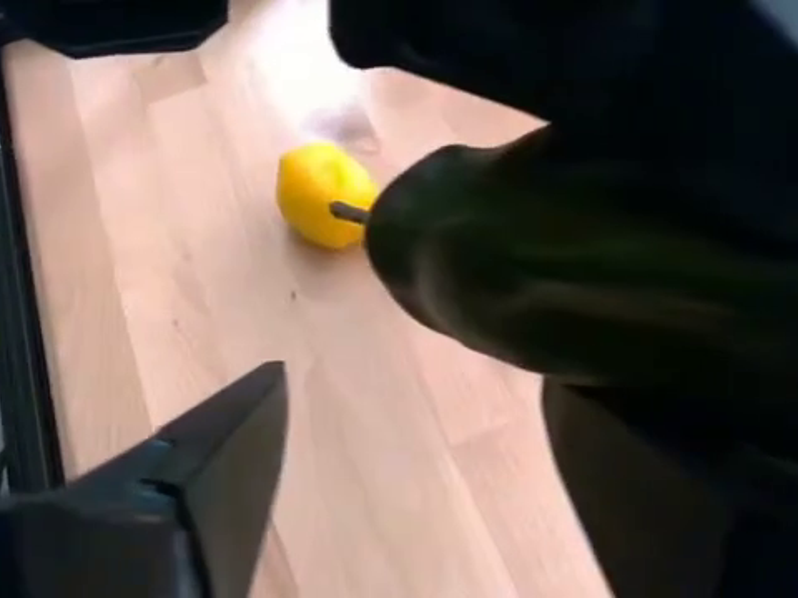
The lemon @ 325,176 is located 23.0 centimetres from the end effector's fingertips.
